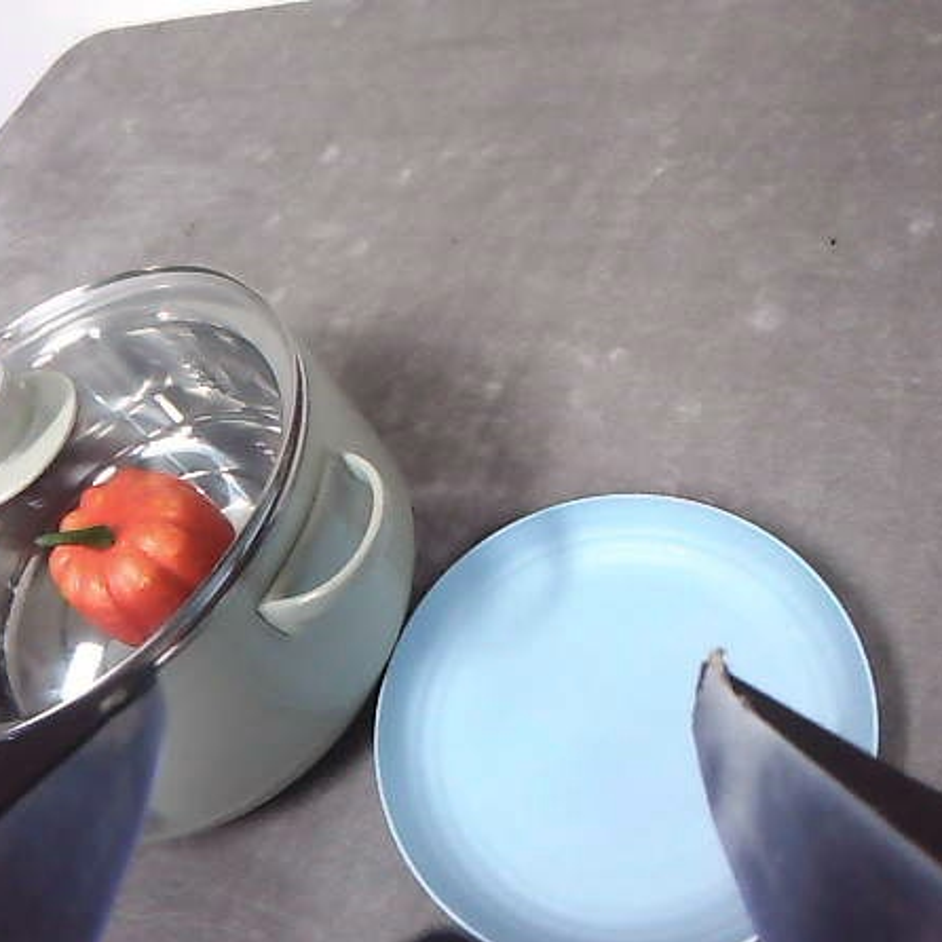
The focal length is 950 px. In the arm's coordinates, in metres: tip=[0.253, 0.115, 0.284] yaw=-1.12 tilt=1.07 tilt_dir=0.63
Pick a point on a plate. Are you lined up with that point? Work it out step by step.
Plate: pixel (543, 793)
Where the gripper would land if it went straight down: below the picture
Error right in the picture ~ -0.037 m
Error up in the picture ~ 0.089 m
Picture right, in the arm's axes = (cos(yaw), sin(yaw)) = (cos(-1.12), sin(-1.12)) = (0.436, -0.900)
Picture up, in the arm's axes = (-sin(yaw), cos(yaw)) = (0.900, 0.436)
Move = error right * picture right + error up * picture up = -0.037 * (0.436, -0.900) + 0.089 * (0.900, 0.436) = (0.064, 0.072) m
New position = tip + move = (0.253, 0.115) + (0.064, 0.072) = (0.317, 0.187) m
Length of the move = sqrt(0.064**2 + 0.072**2) = 0.096 m
Lined up (within 0.02 m)? 0.096 >= 0.02, so no
